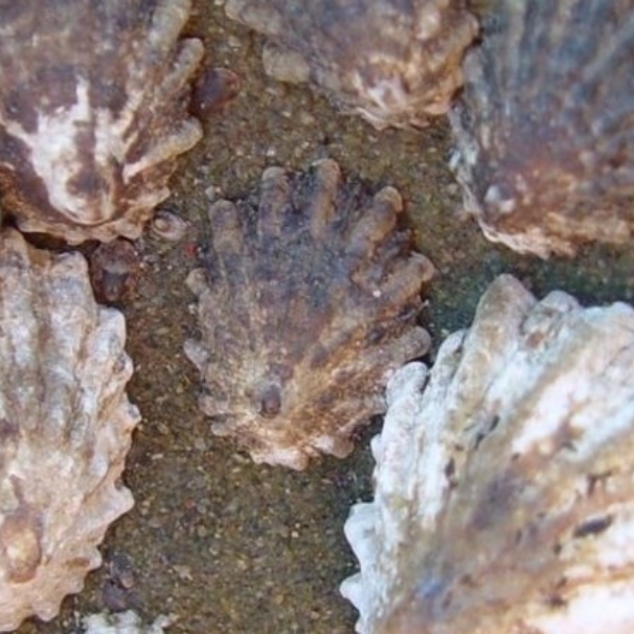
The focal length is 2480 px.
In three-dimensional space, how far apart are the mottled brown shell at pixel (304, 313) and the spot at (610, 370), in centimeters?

2 cm.

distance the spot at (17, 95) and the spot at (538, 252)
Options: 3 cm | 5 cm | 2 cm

3 cm

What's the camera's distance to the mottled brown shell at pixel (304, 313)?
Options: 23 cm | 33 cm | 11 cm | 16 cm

16 cm

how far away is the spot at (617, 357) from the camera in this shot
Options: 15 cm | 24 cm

15 cm

